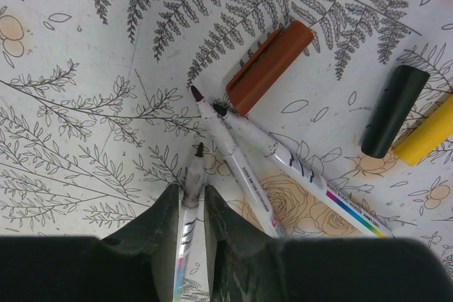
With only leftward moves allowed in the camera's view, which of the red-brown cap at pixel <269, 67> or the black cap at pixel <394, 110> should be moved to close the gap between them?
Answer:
the black cap
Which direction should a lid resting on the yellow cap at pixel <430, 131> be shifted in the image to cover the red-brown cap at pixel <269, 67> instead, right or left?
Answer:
left
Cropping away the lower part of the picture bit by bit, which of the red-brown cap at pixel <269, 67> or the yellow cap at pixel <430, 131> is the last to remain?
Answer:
the red-brown cap
